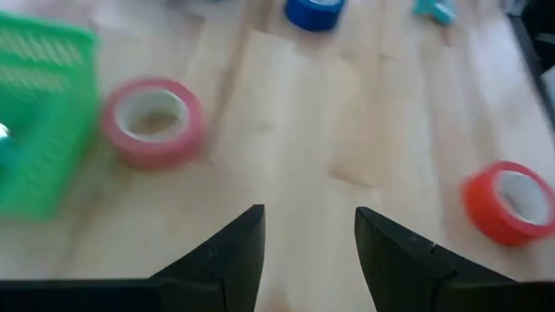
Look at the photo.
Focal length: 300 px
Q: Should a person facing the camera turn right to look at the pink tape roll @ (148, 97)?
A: yes
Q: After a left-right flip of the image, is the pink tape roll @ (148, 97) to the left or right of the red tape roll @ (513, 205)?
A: right
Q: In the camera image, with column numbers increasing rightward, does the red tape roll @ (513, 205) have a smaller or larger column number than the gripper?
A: larger
